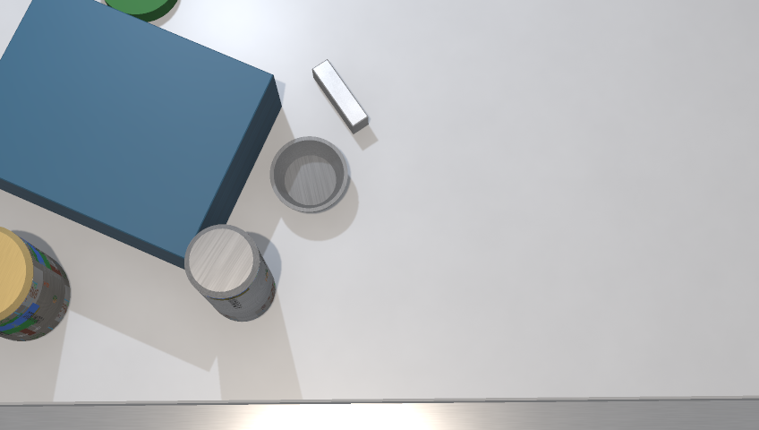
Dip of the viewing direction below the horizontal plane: 77°
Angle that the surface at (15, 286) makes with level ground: 0°
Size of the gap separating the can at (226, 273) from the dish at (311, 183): 4.7 cm
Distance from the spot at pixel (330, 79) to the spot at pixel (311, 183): 8.7 cm
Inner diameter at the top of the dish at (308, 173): 5.7 cm
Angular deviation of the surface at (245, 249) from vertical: 89°
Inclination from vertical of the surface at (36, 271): 2°
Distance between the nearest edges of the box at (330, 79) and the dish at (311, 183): 2.2 cm
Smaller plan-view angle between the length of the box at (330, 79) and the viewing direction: 34°
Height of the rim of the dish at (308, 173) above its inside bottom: 2.0 cm
